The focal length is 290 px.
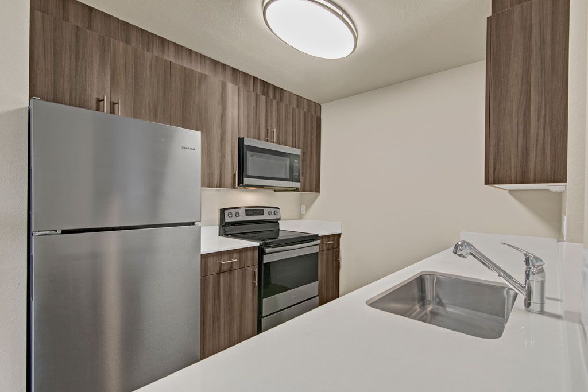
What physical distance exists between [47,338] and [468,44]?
3.03 meters

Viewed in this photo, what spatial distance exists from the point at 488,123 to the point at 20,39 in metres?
2.17

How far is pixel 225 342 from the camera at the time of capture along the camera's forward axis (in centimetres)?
207

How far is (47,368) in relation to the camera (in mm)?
1268

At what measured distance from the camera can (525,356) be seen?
0.70 metres

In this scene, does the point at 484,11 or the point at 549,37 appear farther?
the point at 484,11

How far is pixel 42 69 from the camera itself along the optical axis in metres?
1.45

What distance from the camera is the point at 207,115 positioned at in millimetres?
2252

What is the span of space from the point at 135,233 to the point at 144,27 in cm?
146

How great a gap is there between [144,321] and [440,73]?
2.94m

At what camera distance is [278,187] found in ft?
9.37

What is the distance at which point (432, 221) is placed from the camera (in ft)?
8.75

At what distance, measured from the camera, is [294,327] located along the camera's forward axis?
84cm

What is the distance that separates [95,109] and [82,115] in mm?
328

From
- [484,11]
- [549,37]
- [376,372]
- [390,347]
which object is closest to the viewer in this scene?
[376,372]

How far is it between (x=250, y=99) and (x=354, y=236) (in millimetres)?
1754

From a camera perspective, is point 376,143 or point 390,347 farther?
point 376,143

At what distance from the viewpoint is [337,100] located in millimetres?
3373

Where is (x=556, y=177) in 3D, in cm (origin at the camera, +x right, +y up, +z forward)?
(107, 8, 120)

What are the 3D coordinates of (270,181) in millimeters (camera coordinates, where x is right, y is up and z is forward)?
(-220, 132, 2719)

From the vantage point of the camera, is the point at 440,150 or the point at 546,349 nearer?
the point at 546,349

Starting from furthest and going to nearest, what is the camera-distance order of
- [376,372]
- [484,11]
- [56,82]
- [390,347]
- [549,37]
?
[484,11], [56,82], [549,37], [390,347], [376,372]

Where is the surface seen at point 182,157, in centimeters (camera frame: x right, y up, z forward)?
(-66, 23, 175)
